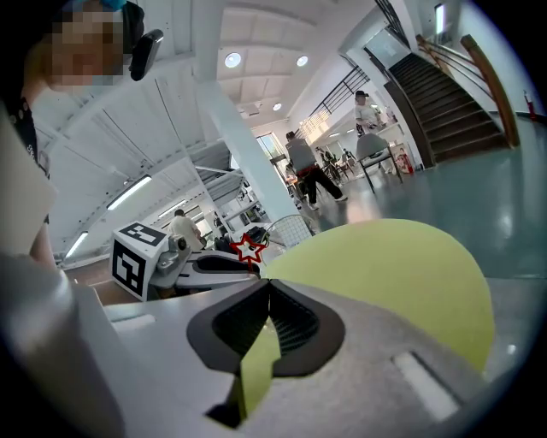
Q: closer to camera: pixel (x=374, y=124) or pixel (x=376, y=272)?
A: Pixel (x=376, y=272).
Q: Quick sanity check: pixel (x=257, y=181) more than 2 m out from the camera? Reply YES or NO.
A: NO.
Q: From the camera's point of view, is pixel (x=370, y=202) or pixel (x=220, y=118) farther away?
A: Pixel (x=370, y=202).
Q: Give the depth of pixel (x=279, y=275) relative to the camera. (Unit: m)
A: 0.430 m.
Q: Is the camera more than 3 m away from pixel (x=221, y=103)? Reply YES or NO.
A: NO.
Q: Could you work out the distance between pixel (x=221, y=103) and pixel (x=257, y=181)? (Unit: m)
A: 0.995 m.
